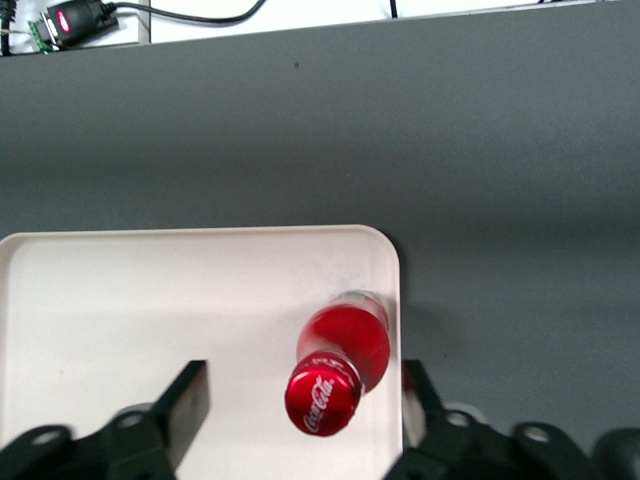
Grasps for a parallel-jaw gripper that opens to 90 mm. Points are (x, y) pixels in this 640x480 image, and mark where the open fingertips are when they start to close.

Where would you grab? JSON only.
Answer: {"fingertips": [[276, 356], [381, 399]]}

